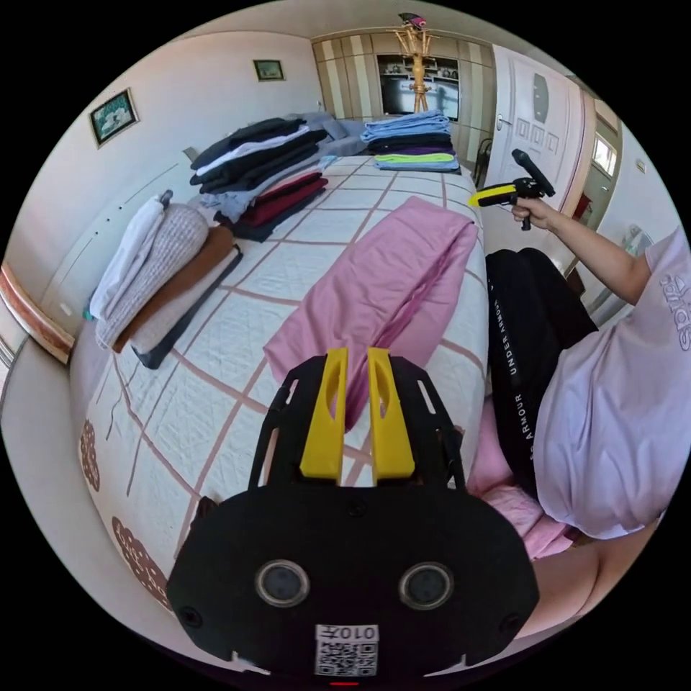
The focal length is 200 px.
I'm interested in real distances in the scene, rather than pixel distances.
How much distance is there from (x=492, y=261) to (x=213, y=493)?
86.2 centimetres

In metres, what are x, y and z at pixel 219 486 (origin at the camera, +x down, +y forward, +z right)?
(0.221, 0.248, -0.213)

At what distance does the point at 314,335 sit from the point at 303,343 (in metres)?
0.02

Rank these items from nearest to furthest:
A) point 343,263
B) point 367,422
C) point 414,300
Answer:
point 367,422
point 414,300
point 343,263

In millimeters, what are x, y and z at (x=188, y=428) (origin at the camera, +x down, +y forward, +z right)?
(148, 300, -310)

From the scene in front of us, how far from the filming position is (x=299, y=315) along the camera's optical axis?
14.45 inches

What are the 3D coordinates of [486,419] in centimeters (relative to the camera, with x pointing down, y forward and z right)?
(17.7, 43.6, 36.5)

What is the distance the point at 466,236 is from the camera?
16.32 inches

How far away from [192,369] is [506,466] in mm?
774

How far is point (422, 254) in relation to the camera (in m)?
0.41

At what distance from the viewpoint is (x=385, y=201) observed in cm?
55.5

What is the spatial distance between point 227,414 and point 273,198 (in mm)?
618

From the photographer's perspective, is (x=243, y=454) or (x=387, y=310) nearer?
(x=243, y=454)

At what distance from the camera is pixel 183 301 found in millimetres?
380

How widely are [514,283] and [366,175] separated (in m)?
0.79

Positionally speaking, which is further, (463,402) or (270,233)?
(270,233)

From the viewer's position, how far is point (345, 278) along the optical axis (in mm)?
395

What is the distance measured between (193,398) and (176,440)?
3.77 inches

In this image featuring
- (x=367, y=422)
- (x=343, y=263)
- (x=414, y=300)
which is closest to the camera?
(x=367, y=422)

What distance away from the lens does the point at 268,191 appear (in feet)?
1.50

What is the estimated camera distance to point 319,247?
467 millimetres

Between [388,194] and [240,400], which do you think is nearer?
[240,400]

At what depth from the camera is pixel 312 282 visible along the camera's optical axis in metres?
0.41
